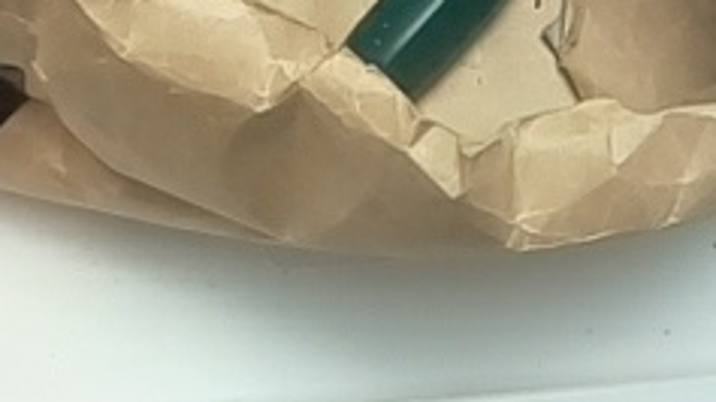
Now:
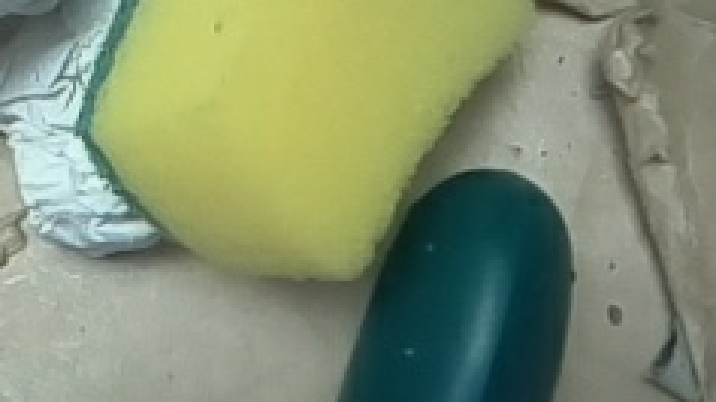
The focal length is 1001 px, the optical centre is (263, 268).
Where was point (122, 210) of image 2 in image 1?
out of view
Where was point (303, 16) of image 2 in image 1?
out of view
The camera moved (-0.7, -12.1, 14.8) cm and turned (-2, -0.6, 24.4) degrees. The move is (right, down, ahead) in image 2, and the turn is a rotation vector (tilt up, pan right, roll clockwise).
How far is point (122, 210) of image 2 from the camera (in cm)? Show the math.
Match in image 1: out of view, so can't triangulate
Estimated depth ≈ 12.0 cm
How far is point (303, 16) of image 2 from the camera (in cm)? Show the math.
Match in image 1: out of view, so can't triangulate
Estimated depth ≈ 9.5 cm
